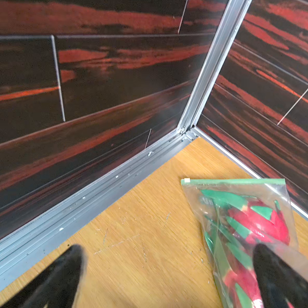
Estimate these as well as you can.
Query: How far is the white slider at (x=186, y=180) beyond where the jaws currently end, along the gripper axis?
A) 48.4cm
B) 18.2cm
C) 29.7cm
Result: C) 29.7cm
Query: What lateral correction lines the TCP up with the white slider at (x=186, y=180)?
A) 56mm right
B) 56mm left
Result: A) 56mm right
